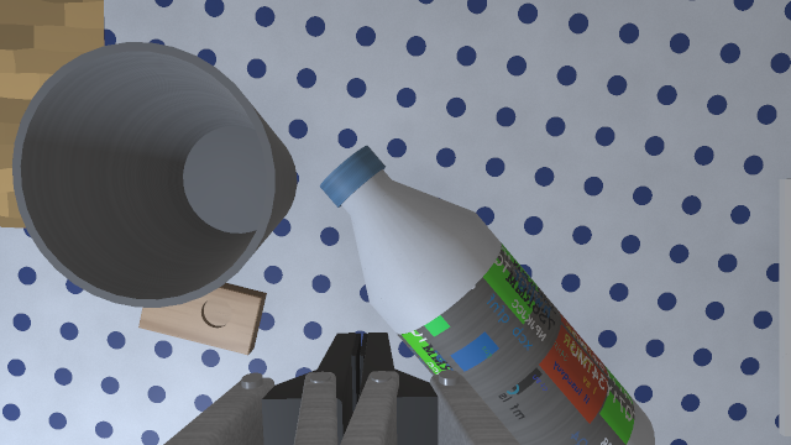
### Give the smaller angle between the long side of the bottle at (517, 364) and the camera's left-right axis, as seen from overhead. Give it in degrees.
49

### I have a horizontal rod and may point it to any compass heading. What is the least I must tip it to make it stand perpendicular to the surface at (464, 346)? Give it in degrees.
75

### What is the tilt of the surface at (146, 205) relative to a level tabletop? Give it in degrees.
81

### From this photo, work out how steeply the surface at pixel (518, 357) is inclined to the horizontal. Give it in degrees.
9

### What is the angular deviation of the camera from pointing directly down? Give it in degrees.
5

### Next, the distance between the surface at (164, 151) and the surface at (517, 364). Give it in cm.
19

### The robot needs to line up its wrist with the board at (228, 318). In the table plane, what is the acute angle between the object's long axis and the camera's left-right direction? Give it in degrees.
14

